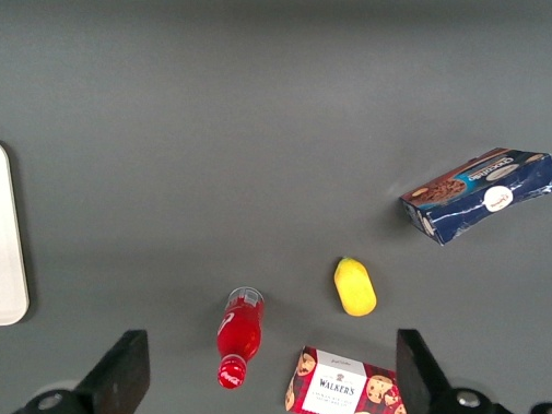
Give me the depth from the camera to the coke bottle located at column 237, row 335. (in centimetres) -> 48.7
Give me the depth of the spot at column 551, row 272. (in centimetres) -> 60.9
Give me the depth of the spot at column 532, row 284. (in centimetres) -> 61.3
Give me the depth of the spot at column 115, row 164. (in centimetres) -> 58.9
